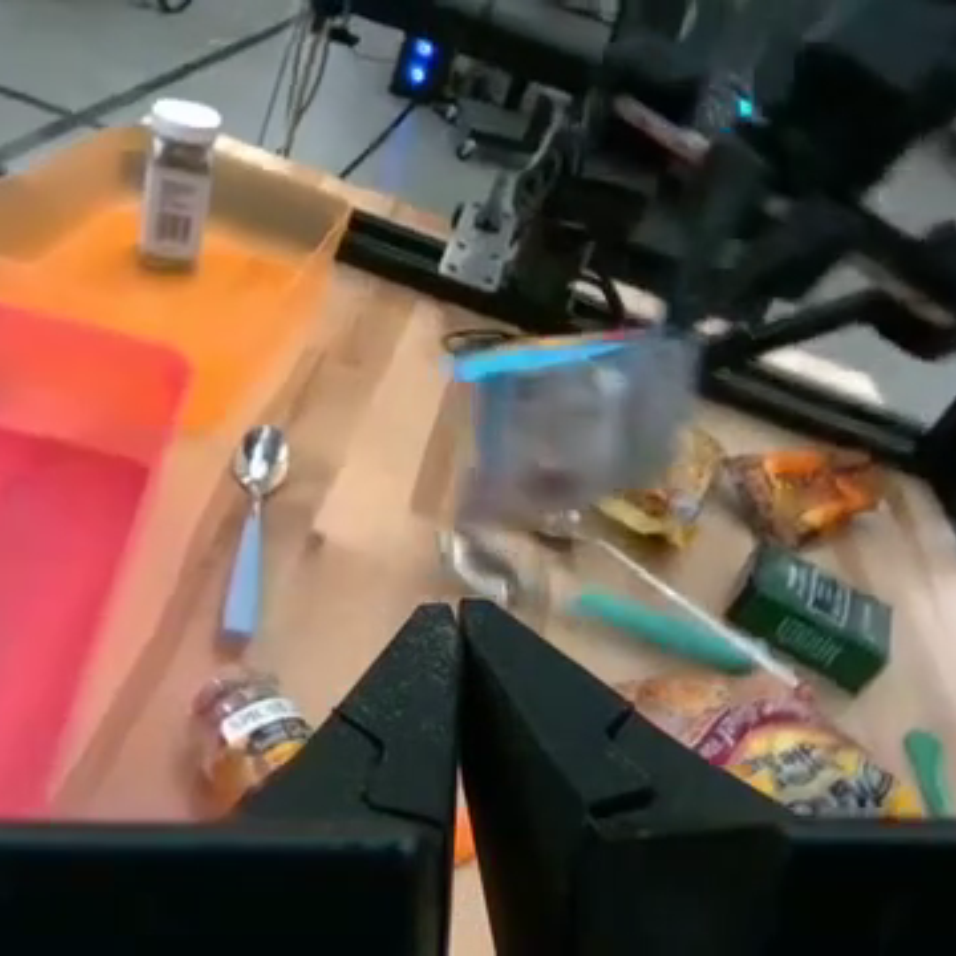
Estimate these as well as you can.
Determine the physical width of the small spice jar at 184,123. 0.045 metres.
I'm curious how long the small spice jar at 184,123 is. 0.109 metres.
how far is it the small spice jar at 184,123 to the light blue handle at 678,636 0.438 metres.
